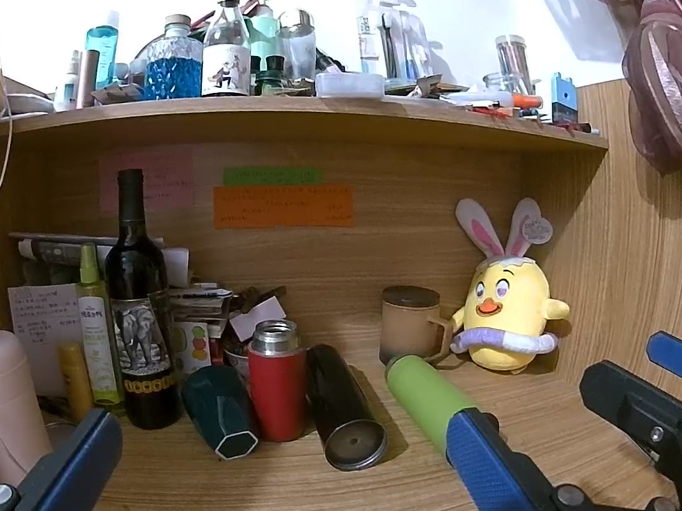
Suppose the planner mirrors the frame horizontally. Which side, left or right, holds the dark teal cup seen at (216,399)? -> right
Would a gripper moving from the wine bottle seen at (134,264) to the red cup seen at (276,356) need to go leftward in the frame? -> no
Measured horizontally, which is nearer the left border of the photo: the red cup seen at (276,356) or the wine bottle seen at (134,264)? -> the wine bottle
